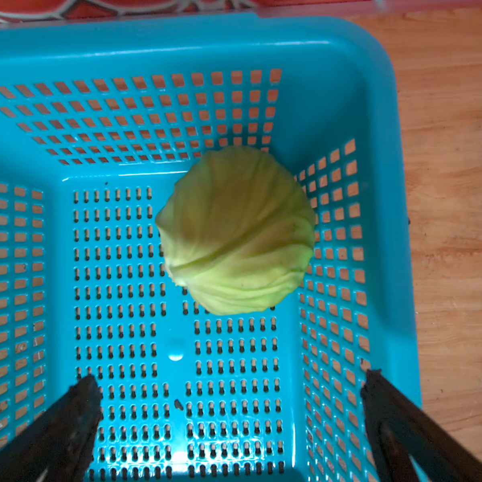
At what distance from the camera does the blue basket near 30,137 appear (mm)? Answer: 185 mm
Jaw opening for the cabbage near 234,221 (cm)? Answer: 9.1 cm
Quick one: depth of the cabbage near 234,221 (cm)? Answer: 14.5 cm
